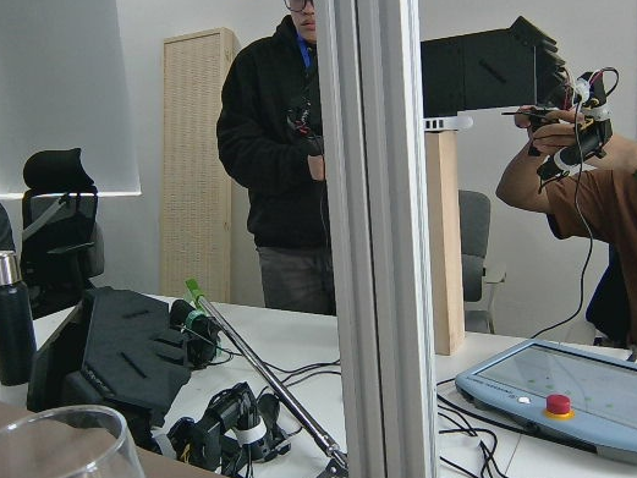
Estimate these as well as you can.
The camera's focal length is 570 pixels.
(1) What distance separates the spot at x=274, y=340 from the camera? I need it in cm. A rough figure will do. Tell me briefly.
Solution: The camera is 116 cm from the spot at x=274, y=340.
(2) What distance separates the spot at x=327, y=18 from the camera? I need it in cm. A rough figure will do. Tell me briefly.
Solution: The camera is 36 cm from the spot at x=327, y=18.
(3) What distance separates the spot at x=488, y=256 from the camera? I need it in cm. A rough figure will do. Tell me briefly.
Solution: The camera is 233 cm from the spot at x=488, y=256.
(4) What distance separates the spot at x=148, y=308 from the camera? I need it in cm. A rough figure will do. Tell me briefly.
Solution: The camera is 90 cm from the spot at x=148, y=308.
